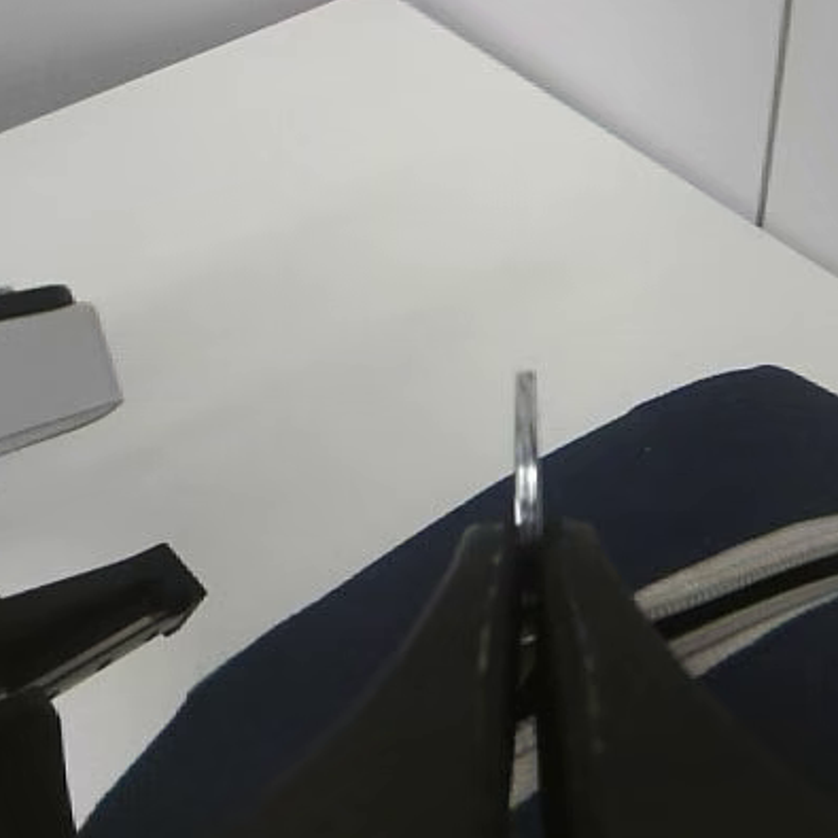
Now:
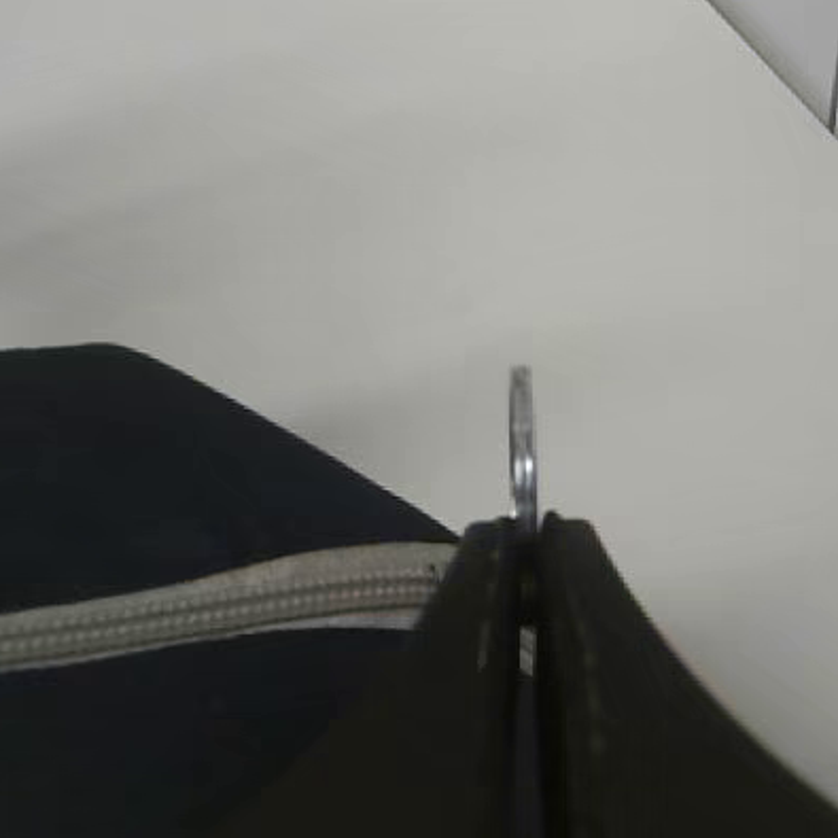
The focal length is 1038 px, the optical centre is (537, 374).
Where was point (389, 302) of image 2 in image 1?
[470, 426]
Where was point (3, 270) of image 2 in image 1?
[86, 473]
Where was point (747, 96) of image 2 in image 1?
[684, 208]
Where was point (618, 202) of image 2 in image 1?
[621, 309]
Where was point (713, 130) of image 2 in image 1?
[670, 239]
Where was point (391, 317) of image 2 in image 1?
[478, 438]
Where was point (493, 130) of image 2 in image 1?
[489, 268]
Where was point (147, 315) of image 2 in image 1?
[253, 482]
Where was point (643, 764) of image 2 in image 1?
on the gripper
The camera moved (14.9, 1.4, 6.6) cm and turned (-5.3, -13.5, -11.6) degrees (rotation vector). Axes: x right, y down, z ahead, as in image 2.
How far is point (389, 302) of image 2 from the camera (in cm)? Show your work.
Same point in image 1: (470, 426)
Lens distortion: small
With the camera's turn undone = (470, 426) rotated by (5.3, 13.5, 11.6) degrees = (715, 340)
Shift in x = 715 − 389 = 326 px
Pixels from centre = 715 − 537 = 178 px
Depth = (focal length × move right − pixels from centre × move ahead) ÷ shift = (1038 × 14.9 − 178 × 6.6) ÷ 326 = (15466.2 − 1174.8) ÷ 326 = 14291.4 ÷ 326 = 43.8 cm
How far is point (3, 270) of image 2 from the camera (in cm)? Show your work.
Same point in image 1: (86, 473)
Lens distortion: small
With the camera's turn undone = (86, 473) rotated by (5.3, 13.5, 11.6) degrees = (353, 311)
Shift in x = 353 − 3 = 350 px
Pixels from centre = 353 − 537 = -184 px
Depth = (focal length × move right − pixels from centre × move ahead) ÷ shift = (1038 × 14.9 − (-184) × 6.6) ÷ 350 = (15466.2 − (-1214.4)) ÷ 350 = 16680.6 ÷ 350 = 47.7 cm
